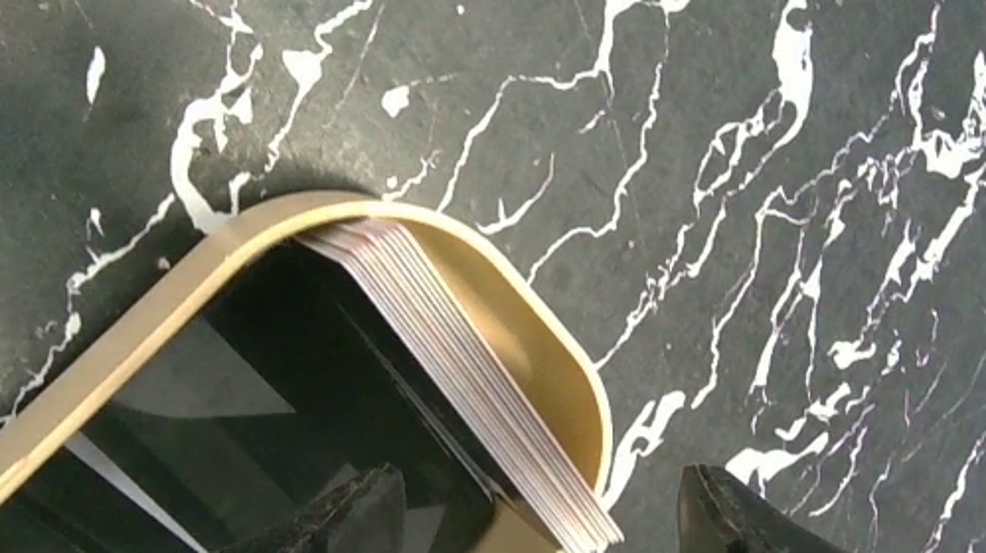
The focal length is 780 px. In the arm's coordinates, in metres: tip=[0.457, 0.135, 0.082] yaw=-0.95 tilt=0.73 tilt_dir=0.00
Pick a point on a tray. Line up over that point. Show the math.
Tray: at (137, 322)
Where the gripper would land: (531, 468)
Offset right in the picture ~ -0.064 m
Offset up in the picture ~ 0.029 m
Picture right, in the arm's axes = (cos(yaw), sin(yaw)) = (cos(-0.95), sin(-0.95)) = (0.582, -0.813)
Picture up, in the arm's axes = (-sin(yaw), cos(yaw)) = (0.813, 0.582)
Move = offset right * picture right + offset up * picture up = -0.064 * (0.582, -0.813) + 0.029 * (0.813, 0.582) = (-0.014, 0.069) m
New position = tip + move = (0.457, 0.135) + (-0.014, 0.069) = (0.443, 0.204) m
Length of the move = sqrt((-0.014)**2 + 0.069**2) = 0.070 m
Lined up before the move (within 0.02 m)? 0.070 >= 0.02, so no
